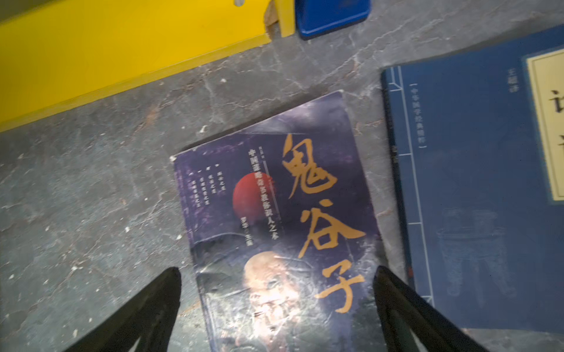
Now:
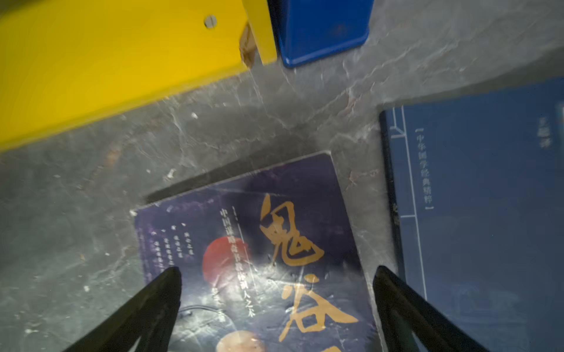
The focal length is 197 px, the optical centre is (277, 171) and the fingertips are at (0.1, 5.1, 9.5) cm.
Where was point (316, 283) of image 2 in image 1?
[330, 206]
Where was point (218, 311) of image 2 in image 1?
[246, 236]
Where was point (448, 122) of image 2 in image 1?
[436, 77]
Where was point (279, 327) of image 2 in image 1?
[298, 246]
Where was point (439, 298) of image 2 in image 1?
[432, 220]
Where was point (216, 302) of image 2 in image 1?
[244, 229]
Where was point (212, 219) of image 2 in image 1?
[241, 159]
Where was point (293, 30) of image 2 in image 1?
[310, 5]
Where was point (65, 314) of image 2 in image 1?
[107, 252]
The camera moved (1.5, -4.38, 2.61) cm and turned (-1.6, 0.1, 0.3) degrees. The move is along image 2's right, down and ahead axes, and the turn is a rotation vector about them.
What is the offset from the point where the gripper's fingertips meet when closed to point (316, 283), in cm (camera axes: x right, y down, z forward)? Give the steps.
In image 1: (330, 206)
Lens distortion: small
Without the rotation = (330, 206) rotated by (1.6, -0.1, -0.3) degrees = (330, 200)
Disparity in y = 200 - 283 = -83 px
Pixels from centre = 200 - 171 = 29 px
Depth = (focal length × move down - pixels from centre × move ahead) / disparity = (197 × (-4.38) - 29 × 2.61) / (-83) = (-862.86 - 75.69) / (-83) = -938.55 / (-83) = 11.3 cm
Right of the camera ≈ 2.3 cm
Down from the camera ≈ 6.0 cm
Offset = (right, down, depth) - fingertips = (2.3, 6.0, 11.3) - (0.1, 5.1, 9.5) = (2.2, 0.9, 1.8) cm
Is that point where the fingertips would close? maybe
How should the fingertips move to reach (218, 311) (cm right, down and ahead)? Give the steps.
In image 1: (246, 236)
Lens distortion: small
Without the rotation = (246, 236) rotated by (1.6, -0.1, -0.3) degrees = (246, 230)
Disparity in y = 230 - 311 = -81 px
Pixels from centre = 230 - 171 = 59 px
Depth = (focal length × move down - pixels from centre × move ahead) / disparity = (197 × (-4.38) - 59 × 2.61) / (-81) = (-862.86 - 153.99) / (-81) = -1016.85 / (-81) = 12.6 cm
Right of the camera ≈ -3.7 cm
Down from the camera ≈ 8.4 cm
Offset = (right, down, depth) - fingertips = (-3.7, 8.4, 12.6) - (0.1, 5.1, 9.5) = (-3.8, 3.3, 3.1) cm
Is that point where the fingertips would close? no
